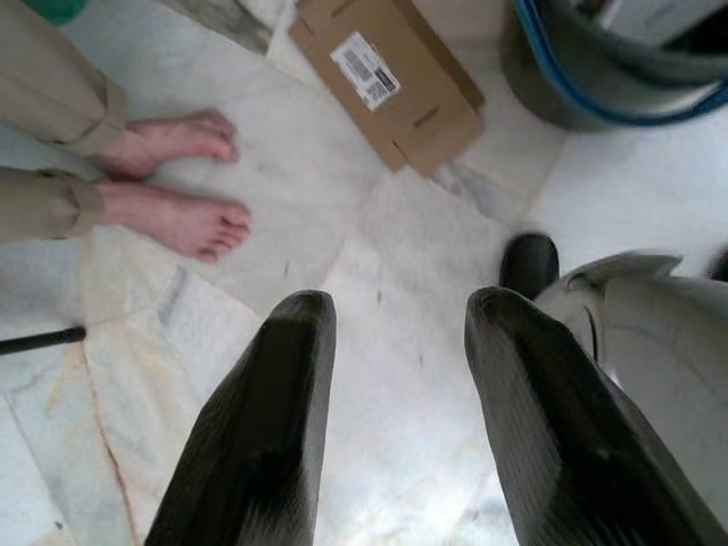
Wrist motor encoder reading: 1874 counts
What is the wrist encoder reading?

1874 counts

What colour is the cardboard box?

Brown

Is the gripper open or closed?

The gripper is open.

Tell me if the surface at x=391, y=339 is nearer to the camera than 900 millimetres. (Y/N)

Y

Distance between the white shipping label at pixel x=364, y=61 and the surface at x=352, y=231 please
Roughly is fine. Spell it out.

Two hundred twenty-four millimetres

whether the surface at x=178, y=330 is farther from the viewer than the white shipping label at pixel x=364, y=61
(Y/N)

Y

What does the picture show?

Two dark gripper fingers are above a pale marble floor, with a person's bare feet, a flat cardboard box and a bucket-like container nearby.

